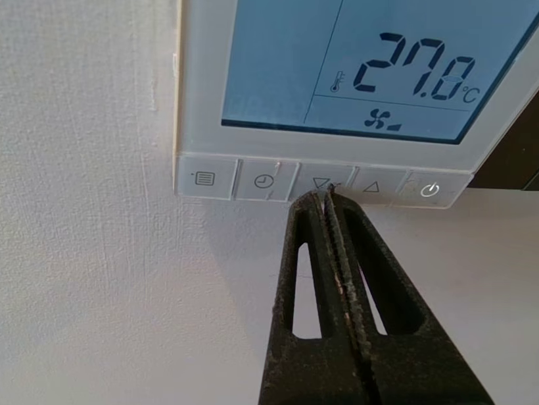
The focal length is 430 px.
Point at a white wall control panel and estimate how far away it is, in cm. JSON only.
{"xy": [206, 79], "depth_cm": 8.8}
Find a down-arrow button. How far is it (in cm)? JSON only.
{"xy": [316, 182], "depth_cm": 11.4}
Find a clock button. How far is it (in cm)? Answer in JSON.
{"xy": [263, 181], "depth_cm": 11.1}
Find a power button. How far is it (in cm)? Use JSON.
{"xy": [430, 190], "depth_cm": 12.1}
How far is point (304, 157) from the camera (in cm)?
10.7
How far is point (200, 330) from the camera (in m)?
0.190
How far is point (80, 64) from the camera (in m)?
0.097
